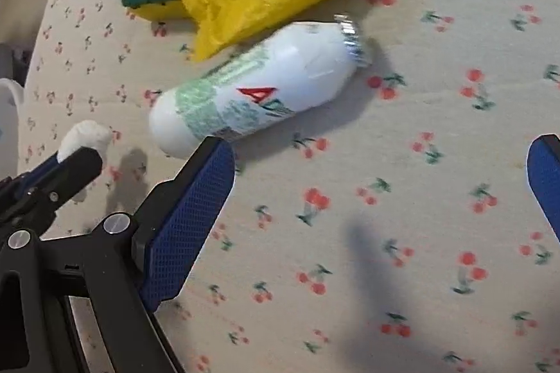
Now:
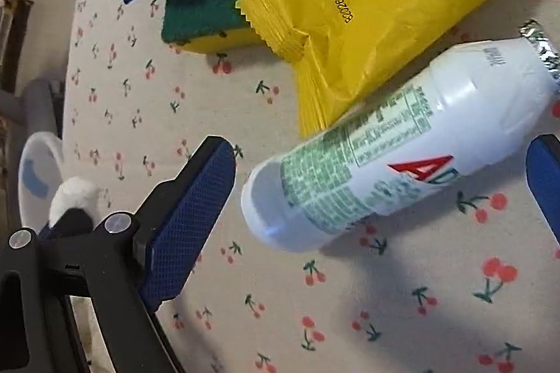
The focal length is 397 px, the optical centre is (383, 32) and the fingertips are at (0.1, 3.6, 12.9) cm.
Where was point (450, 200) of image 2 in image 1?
[288, 136]
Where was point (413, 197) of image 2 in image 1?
[254, 118]
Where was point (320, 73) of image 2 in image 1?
[210, 26]
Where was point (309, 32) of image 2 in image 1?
[210, 1]
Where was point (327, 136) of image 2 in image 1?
[209, 72]
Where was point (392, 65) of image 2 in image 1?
[252, 27]
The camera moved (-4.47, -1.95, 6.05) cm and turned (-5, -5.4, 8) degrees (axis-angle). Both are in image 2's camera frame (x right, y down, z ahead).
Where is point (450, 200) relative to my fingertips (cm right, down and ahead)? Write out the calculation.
Match in image 1: (288, 136)
Lens distortion: too large to triangulate
Depth by eye: about 13.0 cm
Right of the camera: about 2.4 cm
Down from the camera: about 5.9 cm
Offset = (right, down, depth) - fingertips = (2.4, 5.9, 13.0) - (0.1, 3.6, 12.9) = (2.3, 2.3, 0.1) cm
If I closed now, would that point be between the fingertips? no
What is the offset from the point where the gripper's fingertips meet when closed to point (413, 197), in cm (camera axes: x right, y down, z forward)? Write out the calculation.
Match in image 1: (254, 118)
Lens distortion: too large to triangulate
Depth by eye: about 11.0 cm
Right of the camera: about 0.9 cm
Down from the camera: about 4.9 cm
Offset = (right, down, depth) - fingertips = (0.9, 4.9, 11.0) - (0.1, 3.6, 12.9) = (0.8, 1.3, -1.9) cm
If I closed now, would that point be between the fingertips? yes
